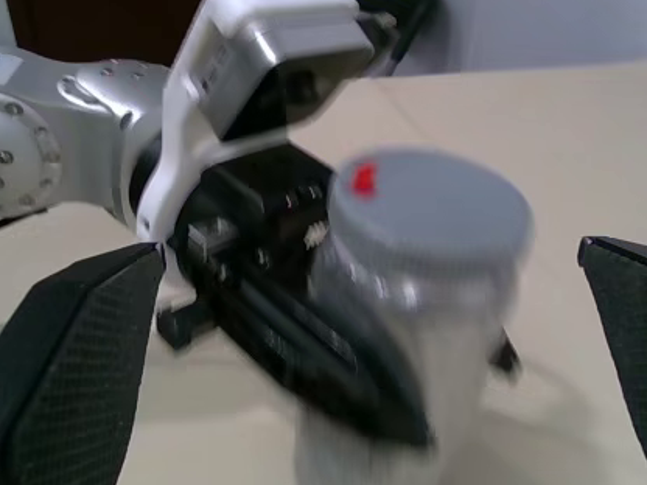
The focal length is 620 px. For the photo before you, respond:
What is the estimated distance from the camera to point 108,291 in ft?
0.261

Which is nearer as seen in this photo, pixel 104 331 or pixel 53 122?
pixel 104 331

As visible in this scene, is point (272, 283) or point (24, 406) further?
point (272, 283)

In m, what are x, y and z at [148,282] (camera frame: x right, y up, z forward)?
(-0.027, -0.006, 0.096)

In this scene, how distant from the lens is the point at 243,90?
0.156 m

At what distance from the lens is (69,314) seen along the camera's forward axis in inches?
2.76

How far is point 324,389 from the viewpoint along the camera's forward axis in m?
0.151

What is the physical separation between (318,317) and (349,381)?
0.018 m

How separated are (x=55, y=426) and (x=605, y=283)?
0.081m

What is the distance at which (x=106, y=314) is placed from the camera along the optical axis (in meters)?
0.078

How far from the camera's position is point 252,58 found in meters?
0.150

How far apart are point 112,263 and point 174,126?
0.345 ft

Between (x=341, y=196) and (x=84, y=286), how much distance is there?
91mm

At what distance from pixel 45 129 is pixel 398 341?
0.520 feet

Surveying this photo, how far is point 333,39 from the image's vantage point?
157mm

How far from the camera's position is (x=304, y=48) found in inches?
5.92

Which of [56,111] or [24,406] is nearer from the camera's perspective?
[24,406]

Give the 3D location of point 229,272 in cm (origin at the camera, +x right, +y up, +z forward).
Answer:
(-2.7, -0.8, 17.6)

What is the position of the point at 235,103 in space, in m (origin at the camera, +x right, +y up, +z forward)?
(-0.023, 0.037, 0.160)

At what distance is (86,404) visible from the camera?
0.233 feet
